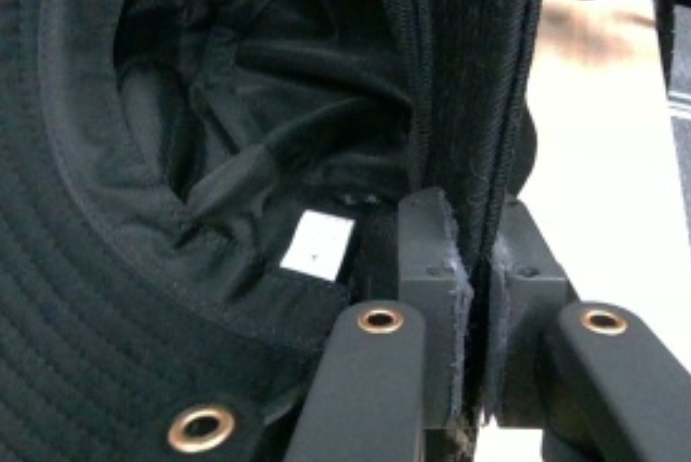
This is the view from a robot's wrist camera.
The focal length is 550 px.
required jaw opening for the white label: 2.1 cm
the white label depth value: 21.4 cm
